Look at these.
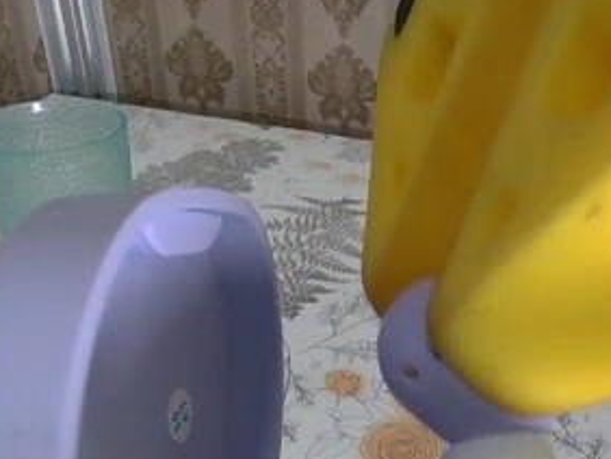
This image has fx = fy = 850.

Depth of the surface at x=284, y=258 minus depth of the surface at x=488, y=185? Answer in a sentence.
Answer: Along the optical axis, the surface at x=284, y=258 is offset behind the surface at x=488, y=185 by 45.6 cm.
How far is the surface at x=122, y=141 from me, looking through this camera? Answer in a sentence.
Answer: The surface at x=122, y=141 sits 45.8 cm from the camera.
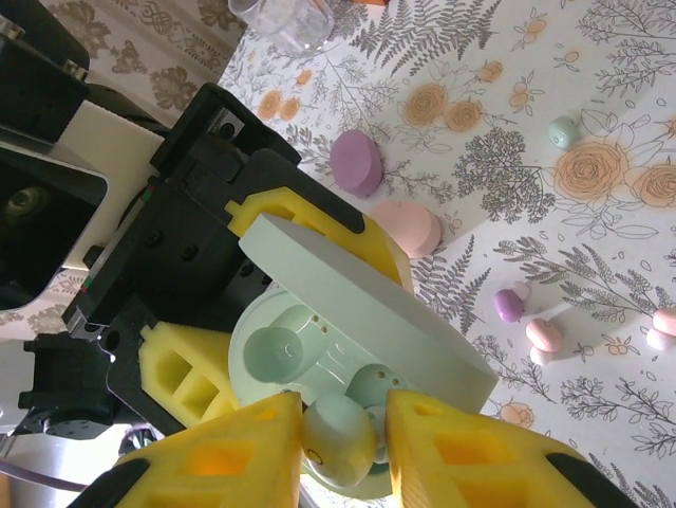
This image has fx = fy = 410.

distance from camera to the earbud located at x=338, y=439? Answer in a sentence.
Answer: The earbud located at x=338, y=439 lies at roughly 8.1 cm from the camera.
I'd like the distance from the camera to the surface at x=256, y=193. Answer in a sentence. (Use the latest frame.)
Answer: The range from the camera to the surface at x=256, y=193 is 11.6 cm.
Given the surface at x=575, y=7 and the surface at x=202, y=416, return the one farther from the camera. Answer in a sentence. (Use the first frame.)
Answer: Of the surface at x=575, y=7 and the surface at x=202, y=416, the one sitting further away is the surface at x=202, y=416.
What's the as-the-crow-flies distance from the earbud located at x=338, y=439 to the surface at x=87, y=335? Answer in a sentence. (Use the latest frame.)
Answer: Going straight from the earbud located at x=338, y=439 to the surface at x=87, y=335 covers 10.0 cm.
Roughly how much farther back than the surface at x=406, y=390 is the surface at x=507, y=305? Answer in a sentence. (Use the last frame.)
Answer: Measured from the camera, the surface at x=507, y=305 sits behind the surface at x=406, y=390 by 16.8 cm.
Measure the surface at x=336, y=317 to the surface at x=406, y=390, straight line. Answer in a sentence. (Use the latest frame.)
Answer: The vector from the surface at x=336, y=317 to the surface at x=406, y=390 has a length of 3.4 cm.
